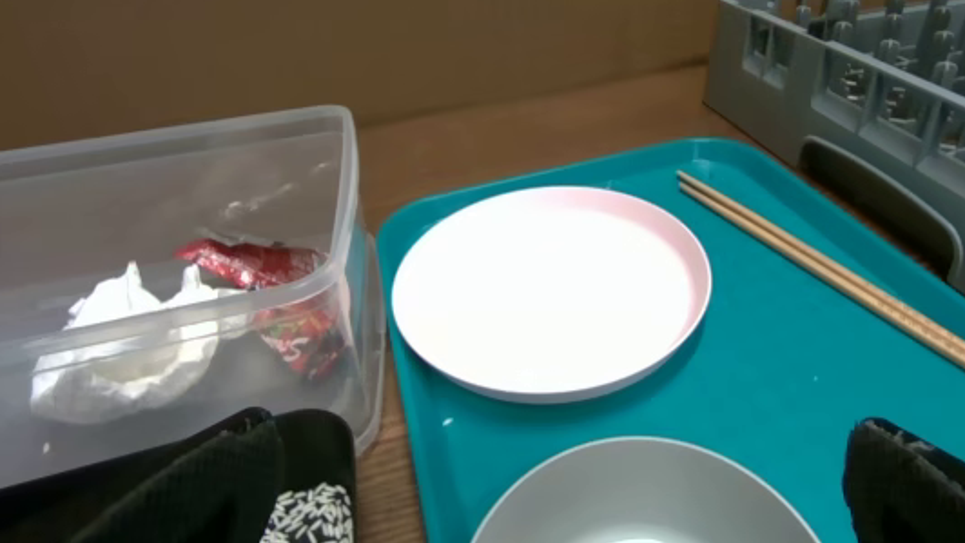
Give me the in-plane correction for aiming the gripper at the white bowl at (633, 496).
1: left 27 millimeters, up 121 millimeters
2: right 27 millimeters, down 121 millimeters
3: left 27 millimeters, down 121 millimeters
4: right 27 millimeters, up 121 millimeters
-> 2
How much approach distance remains between the fingertips and the plate at (550, 295)?
1: 111 millimeters
2: 236 millimeters
3: 504 millimeters
4: 52 millimeters
-> 2
how much further does the gripper need to advance to be level with the white bowl at (633, 496)
1: 90 millimeters
2: 28 millimeters
3: 51 millimeters
-> 1
